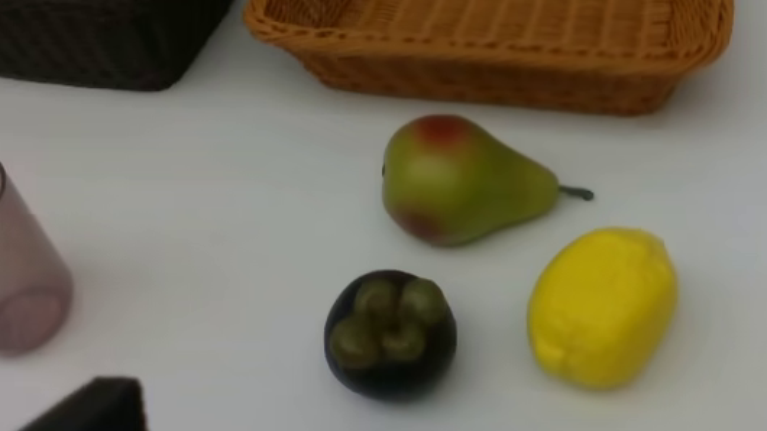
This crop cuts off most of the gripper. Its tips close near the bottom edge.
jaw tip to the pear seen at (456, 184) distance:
33.4 centimetres
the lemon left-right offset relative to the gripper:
6.5 centimetres right
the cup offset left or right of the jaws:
21.6 centimetres left
